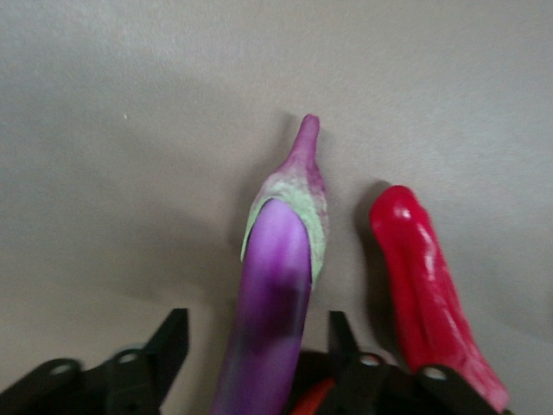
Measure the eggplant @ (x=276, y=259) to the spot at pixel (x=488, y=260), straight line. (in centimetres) about 12.4 cm
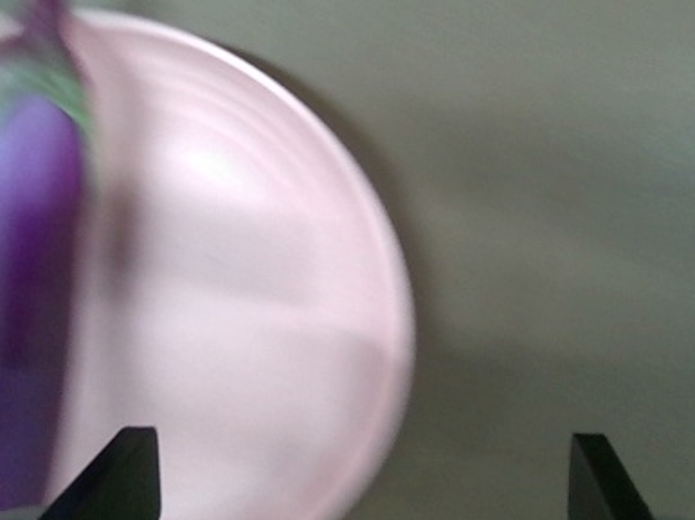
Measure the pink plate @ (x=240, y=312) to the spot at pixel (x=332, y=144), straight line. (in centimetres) about 7.2 cm
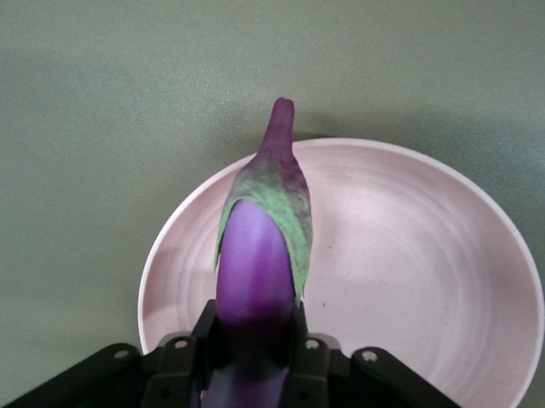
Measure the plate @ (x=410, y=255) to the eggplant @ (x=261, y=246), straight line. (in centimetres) about 9.7 cm
